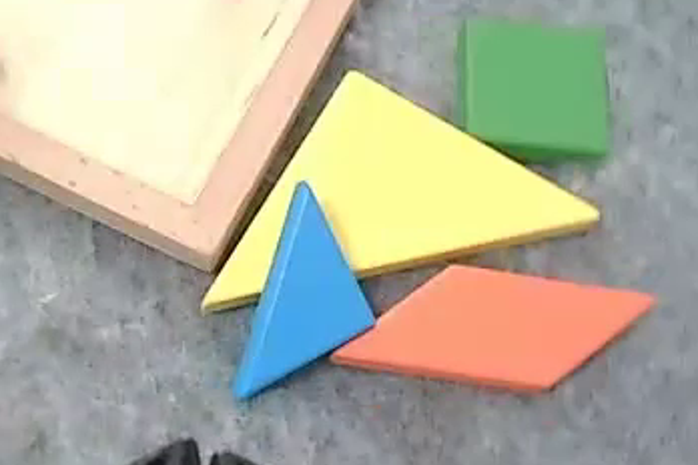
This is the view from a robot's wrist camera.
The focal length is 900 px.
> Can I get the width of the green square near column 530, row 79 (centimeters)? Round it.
4 cm
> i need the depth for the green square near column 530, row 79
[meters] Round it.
0.22 m
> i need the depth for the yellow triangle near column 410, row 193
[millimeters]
210 mm
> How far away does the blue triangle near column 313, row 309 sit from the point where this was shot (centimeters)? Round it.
20 cm
